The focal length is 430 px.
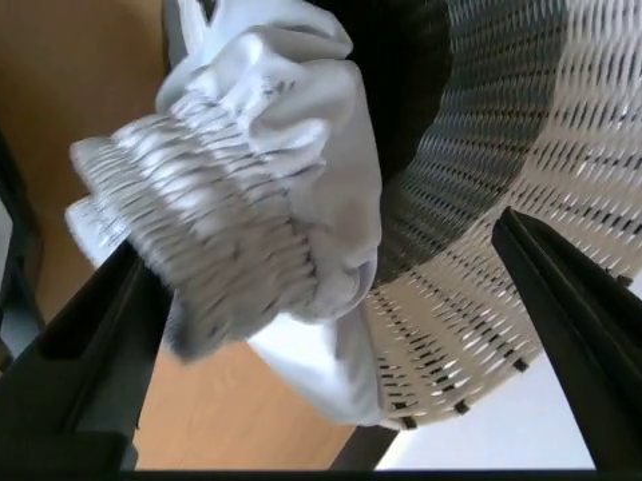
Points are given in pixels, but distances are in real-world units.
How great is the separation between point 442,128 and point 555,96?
0.13 metres

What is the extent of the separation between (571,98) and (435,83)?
0.17 meters

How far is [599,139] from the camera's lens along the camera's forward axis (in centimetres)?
34.4

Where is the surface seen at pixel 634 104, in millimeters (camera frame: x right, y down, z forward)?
(229, -99, 322)

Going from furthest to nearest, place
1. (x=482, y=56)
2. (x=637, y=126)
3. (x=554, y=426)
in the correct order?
1. (x=554, y=426)
2. (x=482, y=56)
3. (x=637, y=126)

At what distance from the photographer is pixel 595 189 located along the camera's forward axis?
339 millimetres

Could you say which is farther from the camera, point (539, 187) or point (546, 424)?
point (546, 424)

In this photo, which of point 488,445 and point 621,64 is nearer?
point 621,64

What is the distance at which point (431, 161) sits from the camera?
1.613 feet

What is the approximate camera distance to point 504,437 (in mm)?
620

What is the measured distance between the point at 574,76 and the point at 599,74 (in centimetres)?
2.2

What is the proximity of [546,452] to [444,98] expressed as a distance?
469mm

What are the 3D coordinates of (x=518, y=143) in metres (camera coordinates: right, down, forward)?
(0.181, -0.089, 0.405)

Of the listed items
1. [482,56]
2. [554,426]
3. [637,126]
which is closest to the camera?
[637,126]

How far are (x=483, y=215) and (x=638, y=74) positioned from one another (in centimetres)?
15.4

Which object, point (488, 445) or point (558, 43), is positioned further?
point (488, 445)

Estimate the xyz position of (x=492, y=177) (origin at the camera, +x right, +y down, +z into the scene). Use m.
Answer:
(0.162, -0.060, 0.417)

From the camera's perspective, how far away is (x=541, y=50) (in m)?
0.39

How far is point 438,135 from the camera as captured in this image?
1.622 feet

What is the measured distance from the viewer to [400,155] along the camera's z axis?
53.1 cm

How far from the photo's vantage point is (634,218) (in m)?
0.31

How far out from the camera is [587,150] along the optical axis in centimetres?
35.0

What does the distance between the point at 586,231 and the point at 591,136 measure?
7.9 centimetres
